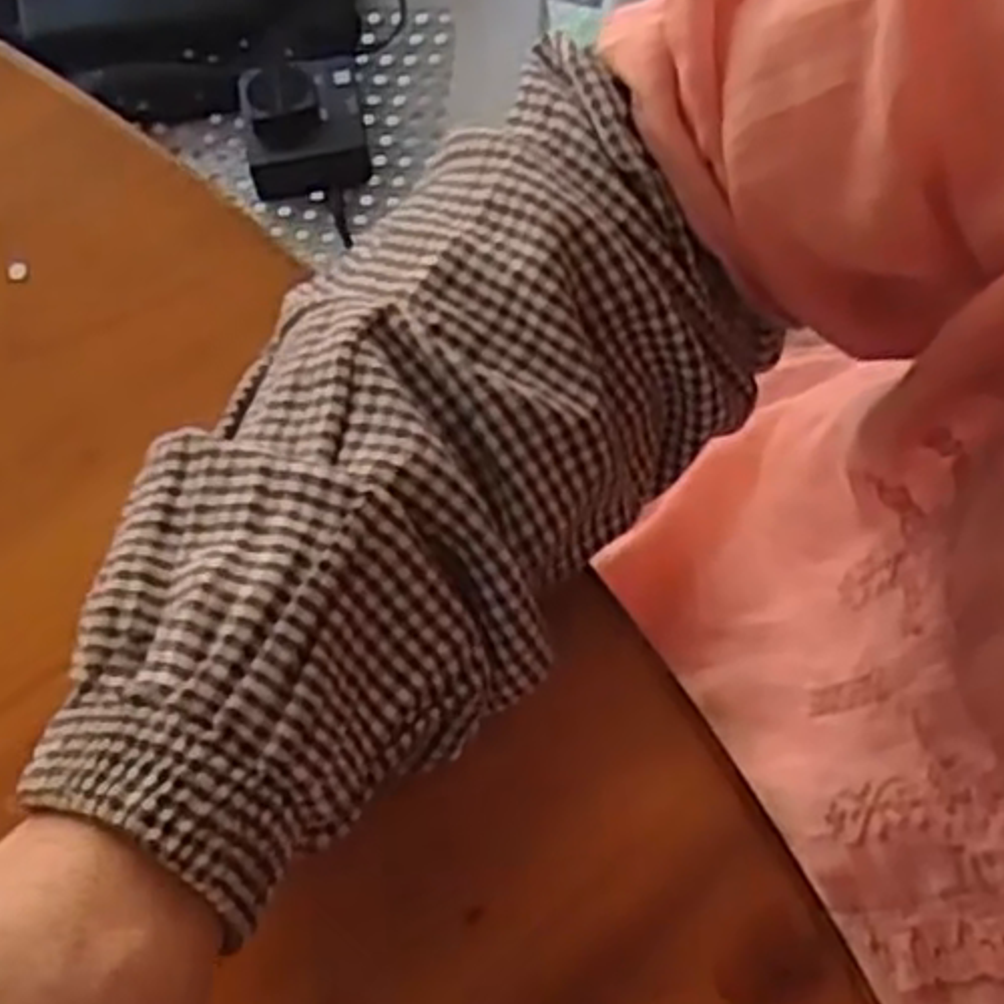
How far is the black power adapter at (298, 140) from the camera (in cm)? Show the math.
Edge pixels: (325, 75), (348, 247)
True size ≈ 10.5 cm
Size in the image = √((348 - 325)² + (247 - 75)²) = 174 px
Focal length ≈ 1350 px
Depth = focal length × true size / size in the image = 1350 × 10.5 / 174 = 81.5 cm
